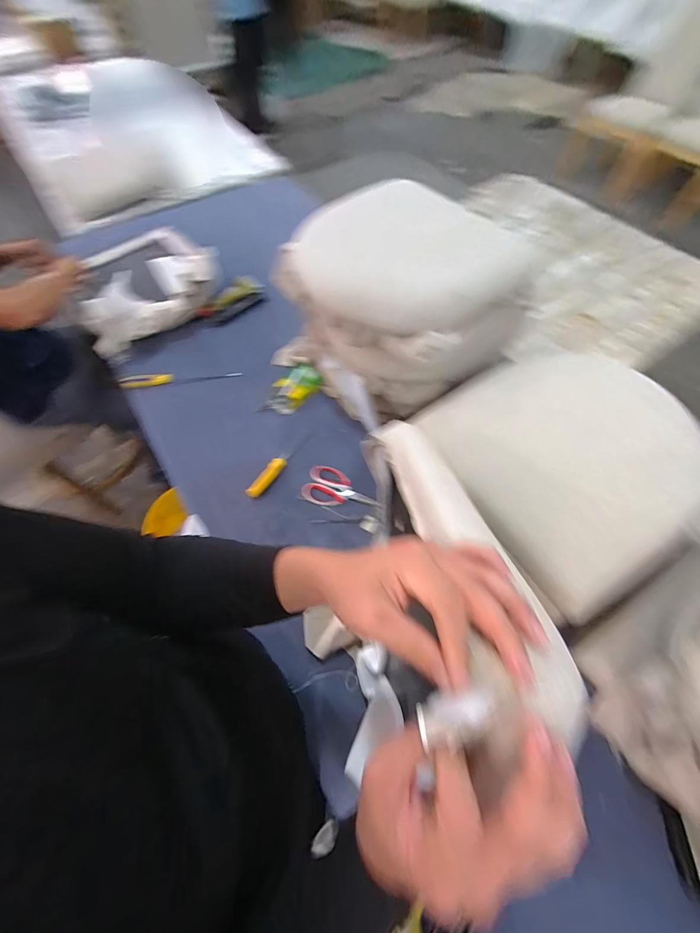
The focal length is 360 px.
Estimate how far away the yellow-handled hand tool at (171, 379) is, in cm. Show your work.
Edges: (120, 384), (242, 373)
Real size parallel to the image plane ~ 35.5 cm
Size in the image = sqrt((242 - 120)**2 + (384 - 373)**2) = 122 px
Depth = focal length * real size / size in the image = 360 * 35.5 / 122 = 104.8 cm
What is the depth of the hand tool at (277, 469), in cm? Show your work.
Edges: (307, 433), (252, 499)
Real size parallel to the image plane ~ 21.4 cm
Size in the image = sqrt((307 - 252)**2 + (499 - 433)**2) = 86 px
Depth = focal length * real size / size in the image = 360 * 21.4 / 86 = 89.6 cm
